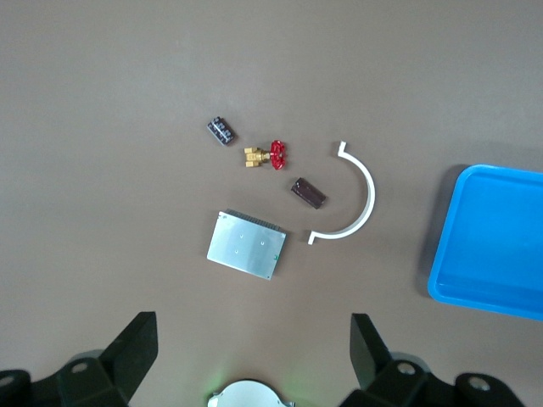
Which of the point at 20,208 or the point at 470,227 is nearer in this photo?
the point at 470,227

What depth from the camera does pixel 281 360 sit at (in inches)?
27.87

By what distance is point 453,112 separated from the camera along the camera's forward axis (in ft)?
1.861

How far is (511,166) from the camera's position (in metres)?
0.577

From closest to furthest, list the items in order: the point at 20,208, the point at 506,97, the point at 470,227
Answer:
the point at 506,97 → the point at 470,227 → the point at 20,208

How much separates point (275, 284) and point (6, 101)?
0.641 metres

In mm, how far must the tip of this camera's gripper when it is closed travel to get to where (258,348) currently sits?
594

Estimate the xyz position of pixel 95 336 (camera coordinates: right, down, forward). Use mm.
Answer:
(-405, 293, 739)

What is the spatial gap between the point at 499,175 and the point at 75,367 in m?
0.645

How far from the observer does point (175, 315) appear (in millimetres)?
707

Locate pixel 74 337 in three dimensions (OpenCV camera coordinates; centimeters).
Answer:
(-45.7, 29.7, 74.4)

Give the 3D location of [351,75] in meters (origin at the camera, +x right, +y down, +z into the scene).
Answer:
(0.135, -0.229, 0.570)

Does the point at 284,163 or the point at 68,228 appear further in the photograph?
the point at 68,228

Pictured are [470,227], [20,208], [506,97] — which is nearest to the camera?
[506,97]

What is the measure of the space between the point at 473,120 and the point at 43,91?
0.796m

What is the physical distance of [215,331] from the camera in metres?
0.708

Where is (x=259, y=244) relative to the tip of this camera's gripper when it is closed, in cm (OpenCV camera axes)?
(-1.8, 0.8, 44.9)

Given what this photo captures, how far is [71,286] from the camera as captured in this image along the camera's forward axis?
0.716 meters

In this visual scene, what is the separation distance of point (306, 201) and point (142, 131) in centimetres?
34.0

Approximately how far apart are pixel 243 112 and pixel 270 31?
14.4cm

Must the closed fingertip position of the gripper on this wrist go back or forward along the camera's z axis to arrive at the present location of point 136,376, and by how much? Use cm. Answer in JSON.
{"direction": "back", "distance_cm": 3.4}

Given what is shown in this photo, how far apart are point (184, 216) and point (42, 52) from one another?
40.3cm

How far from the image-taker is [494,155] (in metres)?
0.576

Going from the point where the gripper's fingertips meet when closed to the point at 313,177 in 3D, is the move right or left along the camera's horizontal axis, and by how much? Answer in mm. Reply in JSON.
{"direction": "right", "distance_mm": 84}

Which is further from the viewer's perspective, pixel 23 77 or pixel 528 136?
pixel 23 77

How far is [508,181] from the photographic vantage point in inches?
22.79

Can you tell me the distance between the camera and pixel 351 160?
1.893 feet
